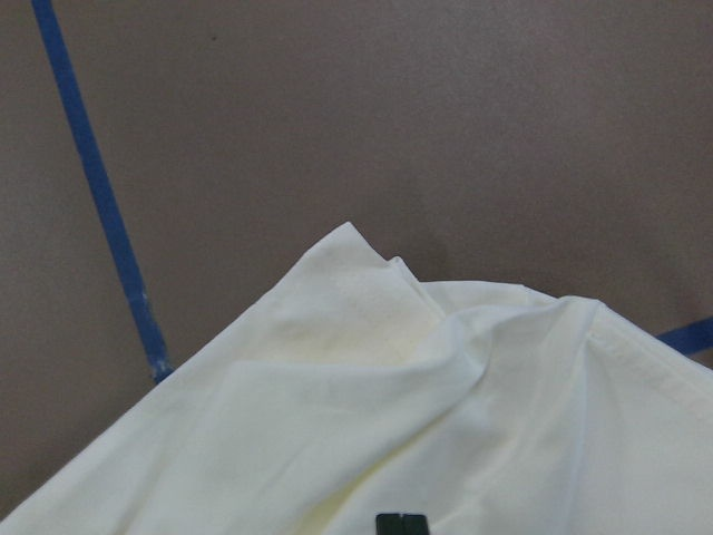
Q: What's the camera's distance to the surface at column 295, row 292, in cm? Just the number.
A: 20
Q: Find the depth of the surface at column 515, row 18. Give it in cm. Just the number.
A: 20
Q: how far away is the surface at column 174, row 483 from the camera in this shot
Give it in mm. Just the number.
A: 198
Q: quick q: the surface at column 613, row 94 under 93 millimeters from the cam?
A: no
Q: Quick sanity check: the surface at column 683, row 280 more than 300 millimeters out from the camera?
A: no
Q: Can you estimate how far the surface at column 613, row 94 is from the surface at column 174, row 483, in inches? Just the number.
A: 9
